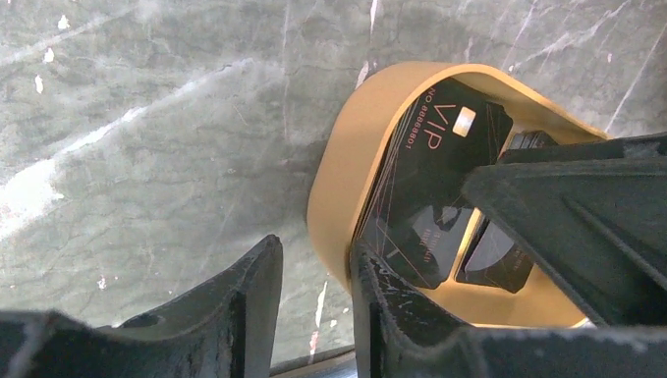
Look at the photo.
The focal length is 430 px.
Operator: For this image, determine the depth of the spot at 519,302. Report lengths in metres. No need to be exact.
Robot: Close to 0.23 m.
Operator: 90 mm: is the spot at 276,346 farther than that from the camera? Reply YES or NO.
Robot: YES.
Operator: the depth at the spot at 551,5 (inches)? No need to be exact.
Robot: I'd estimate 8 in.
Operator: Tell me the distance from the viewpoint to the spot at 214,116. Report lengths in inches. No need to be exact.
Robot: About 6 in.
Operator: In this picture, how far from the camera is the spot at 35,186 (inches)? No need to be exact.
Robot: That's 5 in.
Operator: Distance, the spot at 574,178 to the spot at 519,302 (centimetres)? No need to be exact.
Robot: I get 11 cm.
